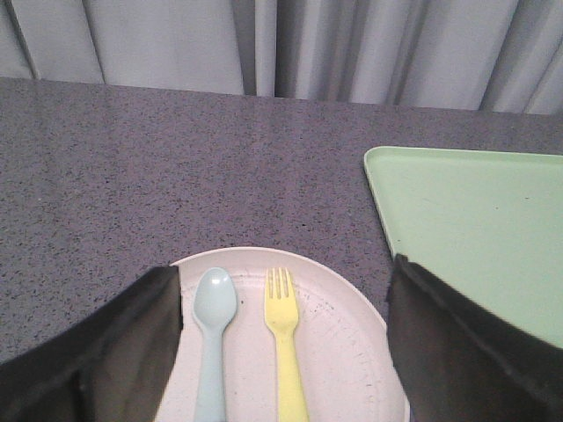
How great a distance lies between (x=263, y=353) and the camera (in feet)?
1.002

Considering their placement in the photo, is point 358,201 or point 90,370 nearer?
point 90,370

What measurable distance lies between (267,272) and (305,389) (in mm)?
94

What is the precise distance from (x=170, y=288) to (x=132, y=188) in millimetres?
359

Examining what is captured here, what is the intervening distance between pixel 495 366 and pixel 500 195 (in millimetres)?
448

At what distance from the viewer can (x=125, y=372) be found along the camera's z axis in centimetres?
8.1

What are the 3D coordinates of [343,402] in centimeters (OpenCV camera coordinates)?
(4.0, 13.8, 28.4)

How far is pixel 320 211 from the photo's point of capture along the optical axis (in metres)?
0.435

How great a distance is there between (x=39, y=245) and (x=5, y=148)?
0.172 meters

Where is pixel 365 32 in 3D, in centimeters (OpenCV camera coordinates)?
(11.4, -21.8, 59.2)

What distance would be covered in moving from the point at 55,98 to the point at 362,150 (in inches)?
15.97

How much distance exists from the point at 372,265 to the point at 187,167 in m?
0.227

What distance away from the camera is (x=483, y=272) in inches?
14.97

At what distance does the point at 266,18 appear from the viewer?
0.561m

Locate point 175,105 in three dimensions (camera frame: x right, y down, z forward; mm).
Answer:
(-145, -117, 586)

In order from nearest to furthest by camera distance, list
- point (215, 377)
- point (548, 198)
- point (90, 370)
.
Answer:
1. point (90, 370)
2. point (215, 377)
3. point (548, 198)

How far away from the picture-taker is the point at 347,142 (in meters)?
0.545

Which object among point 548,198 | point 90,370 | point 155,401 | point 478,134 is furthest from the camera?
point 478,134

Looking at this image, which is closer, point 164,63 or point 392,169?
point 392,169

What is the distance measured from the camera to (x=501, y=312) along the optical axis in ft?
1.140

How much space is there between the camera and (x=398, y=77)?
0.647 m

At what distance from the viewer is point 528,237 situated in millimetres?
416

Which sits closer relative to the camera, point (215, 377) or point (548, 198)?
point (215, 377)
